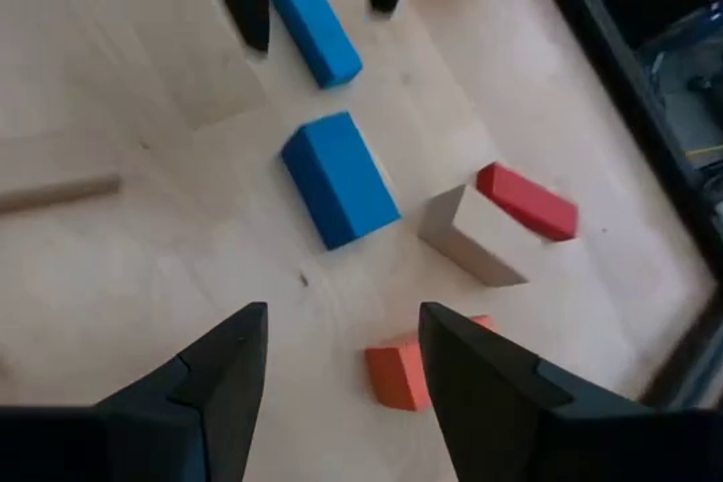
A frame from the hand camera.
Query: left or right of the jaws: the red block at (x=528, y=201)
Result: Right
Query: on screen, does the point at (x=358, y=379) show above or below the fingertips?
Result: Below
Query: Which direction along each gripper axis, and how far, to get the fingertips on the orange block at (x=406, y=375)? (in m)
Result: 0.037 metres to the right, then 0.070 metres down, then 0.069 metres forward
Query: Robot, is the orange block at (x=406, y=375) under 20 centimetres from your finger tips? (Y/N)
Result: Y
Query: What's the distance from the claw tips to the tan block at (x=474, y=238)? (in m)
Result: 0.151 metres
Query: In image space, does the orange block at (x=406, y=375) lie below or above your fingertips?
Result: Below
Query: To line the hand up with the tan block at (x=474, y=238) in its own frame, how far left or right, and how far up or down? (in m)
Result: 0.082 metres to the right, then 0.024 metres down
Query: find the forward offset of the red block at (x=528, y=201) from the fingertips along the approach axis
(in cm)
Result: 17.3 centimetres
